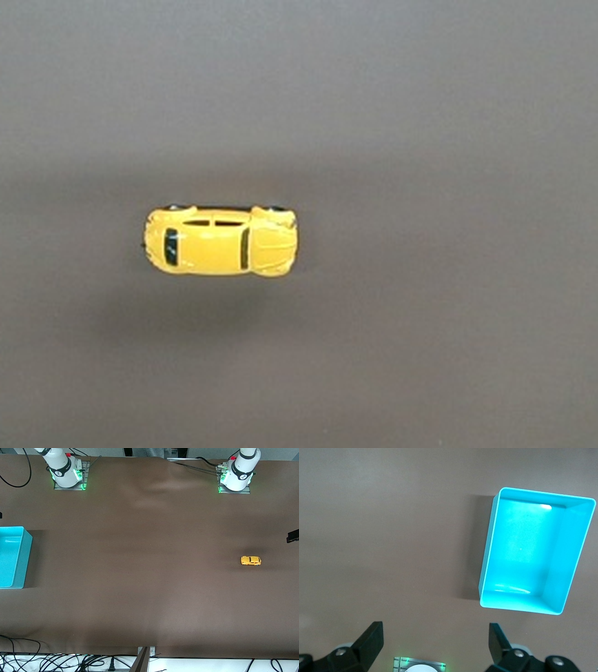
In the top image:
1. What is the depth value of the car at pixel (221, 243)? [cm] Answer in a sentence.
From where the picture was taken, the car at pixel (221, 243) is about 47.0cm away.
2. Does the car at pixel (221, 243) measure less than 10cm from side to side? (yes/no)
yes
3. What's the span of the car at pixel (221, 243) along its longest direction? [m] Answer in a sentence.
The true length of the car at pixel (221, 243), not its pixel size, is 0.105m.
